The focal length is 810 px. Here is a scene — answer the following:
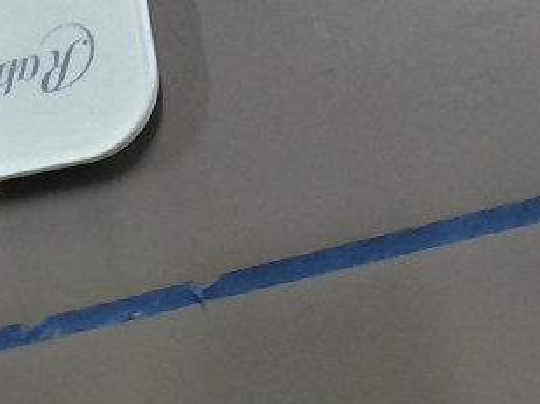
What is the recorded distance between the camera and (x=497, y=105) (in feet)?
1.04

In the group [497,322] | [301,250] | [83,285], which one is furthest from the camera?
[83,285]

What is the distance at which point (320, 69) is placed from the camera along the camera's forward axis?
336mm

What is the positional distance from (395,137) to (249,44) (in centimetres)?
7.4

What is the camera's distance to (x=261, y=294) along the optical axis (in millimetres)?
333

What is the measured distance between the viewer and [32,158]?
359 millimetres

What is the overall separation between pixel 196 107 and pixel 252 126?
26 mm

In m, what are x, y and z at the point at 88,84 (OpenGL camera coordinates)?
(-0.077, 0.050, -0.356)

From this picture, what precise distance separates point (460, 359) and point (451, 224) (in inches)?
2.10

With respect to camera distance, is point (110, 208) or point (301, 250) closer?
point (301, 250)

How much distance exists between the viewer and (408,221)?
1.055 ft

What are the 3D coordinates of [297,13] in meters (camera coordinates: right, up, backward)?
(0.012, 0.078, -0.341)

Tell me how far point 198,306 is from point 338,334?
0.06 m

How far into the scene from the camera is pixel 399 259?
321 mm

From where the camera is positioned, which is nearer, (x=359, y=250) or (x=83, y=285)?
(x=359, y=250)

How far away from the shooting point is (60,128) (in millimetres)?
357

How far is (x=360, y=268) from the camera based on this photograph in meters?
0.33

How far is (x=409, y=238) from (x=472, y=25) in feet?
0.29

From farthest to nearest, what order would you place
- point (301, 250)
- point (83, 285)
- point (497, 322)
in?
point (83, 285), point (301, 250), point (497, 322)

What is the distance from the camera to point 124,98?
1.146 feet

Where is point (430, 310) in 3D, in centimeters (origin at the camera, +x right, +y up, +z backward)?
(6.4, -4.3, -31.6)

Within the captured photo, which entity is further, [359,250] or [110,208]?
[110,208]

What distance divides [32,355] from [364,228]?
0.507 ft
